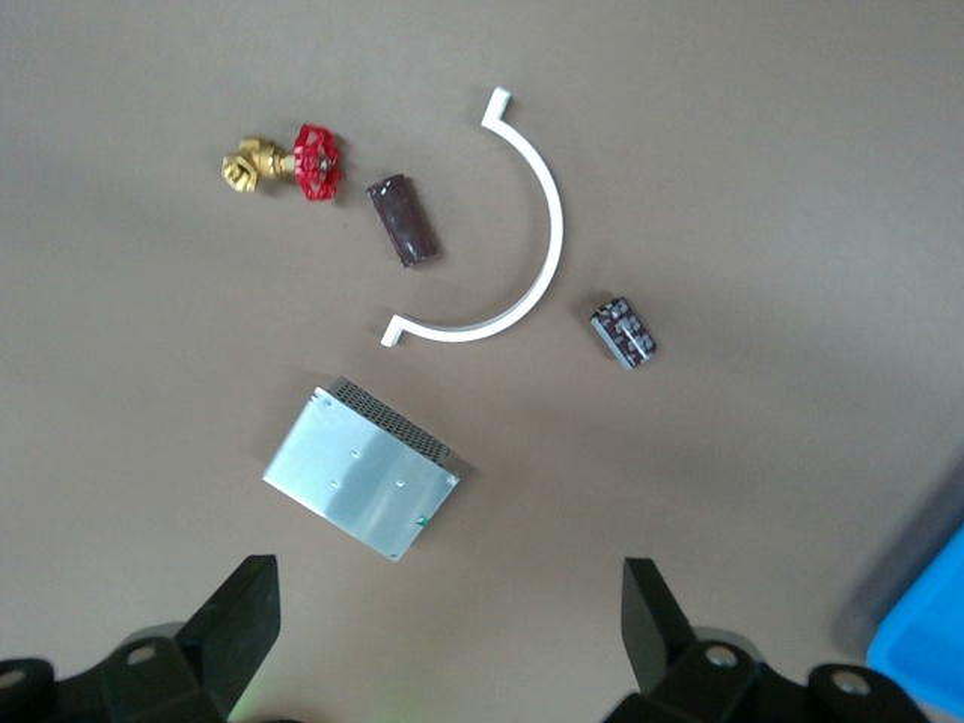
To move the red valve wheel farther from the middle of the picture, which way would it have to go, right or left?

Left.

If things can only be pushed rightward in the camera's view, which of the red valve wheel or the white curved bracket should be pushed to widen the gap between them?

The white curved bracket.

